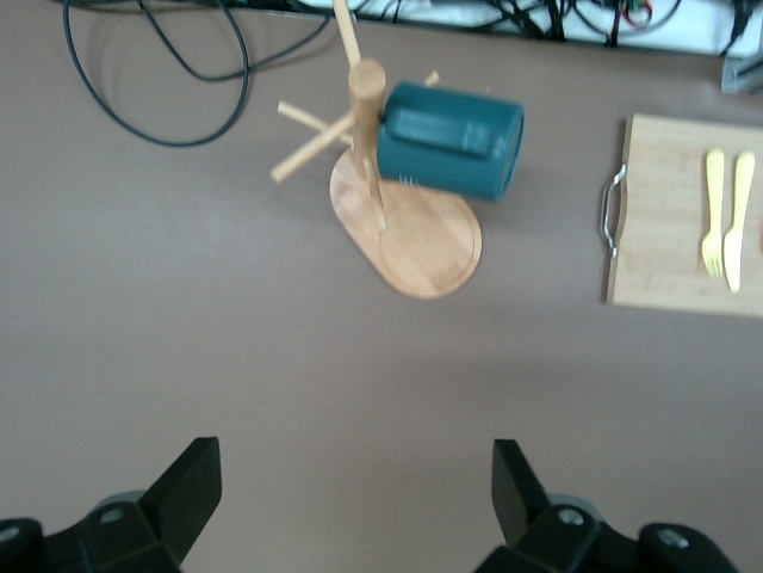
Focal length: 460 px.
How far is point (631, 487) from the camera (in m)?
0.619
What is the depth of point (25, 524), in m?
0.102
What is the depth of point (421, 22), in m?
0.582
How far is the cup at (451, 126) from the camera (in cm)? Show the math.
Real span ≈ 7.0 cm
Endpoints: (439, 189), (459, 92)
Apparent span = √((459 - 439)² + (189 - 92)²) = 99 px
Distance from the camera = focal length × real span / apparent span = 460 × 7.0 / 99 = 32.5 cm
